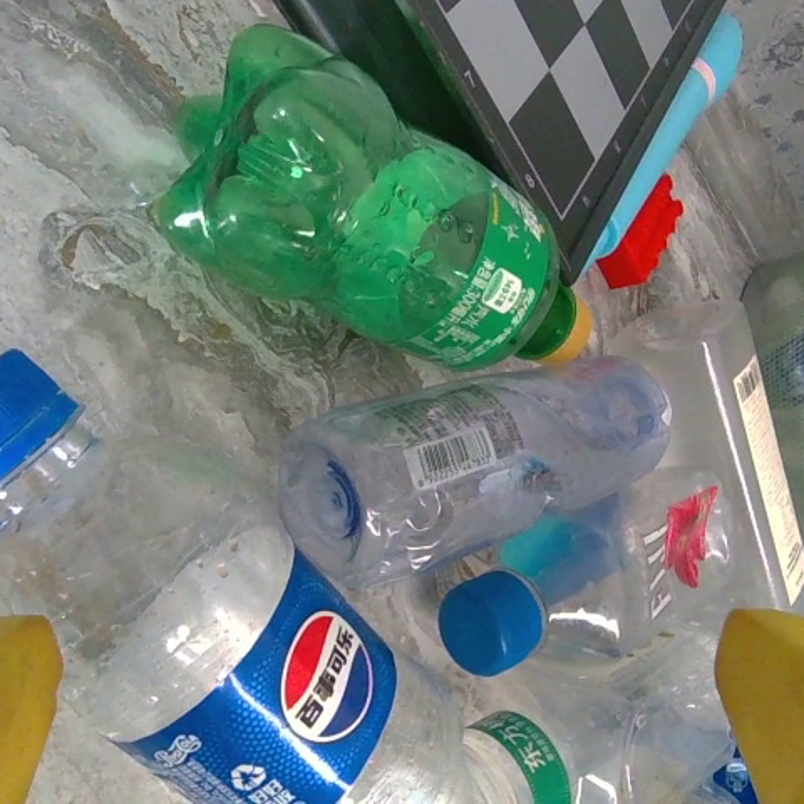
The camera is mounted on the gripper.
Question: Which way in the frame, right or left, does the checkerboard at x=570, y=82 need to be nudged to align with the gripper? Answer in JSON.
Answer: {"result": "left"}

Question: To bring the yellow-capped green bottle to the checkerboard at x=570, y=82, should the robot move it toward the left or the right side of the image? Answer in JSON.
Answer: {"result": "right"}

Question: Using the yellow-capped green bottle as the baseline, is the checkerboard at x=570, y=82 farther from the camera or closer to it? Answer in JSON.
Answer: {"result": "farther"}

